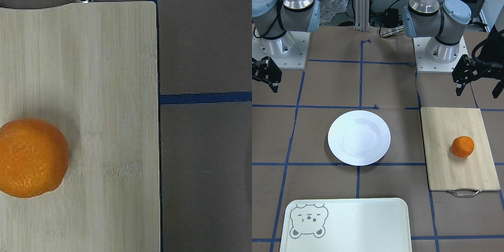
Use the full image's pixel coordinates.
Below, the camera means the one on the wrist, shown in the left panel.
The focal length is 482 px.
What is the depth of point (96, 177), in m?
0.471
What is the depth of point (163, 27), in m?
0.468
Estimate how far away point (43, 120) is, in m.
0.463
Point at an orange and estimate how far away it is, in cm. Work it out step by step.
Pixel: (28, 158)
Edges: (29, 118), (29, 197)
Apparent span = 197 − 118 = 79 px
Actual span ≈ 7.0 cm
Depth = focal length × actual span / apparent span = 482 × 7.0 / 79 = 42.7 cm
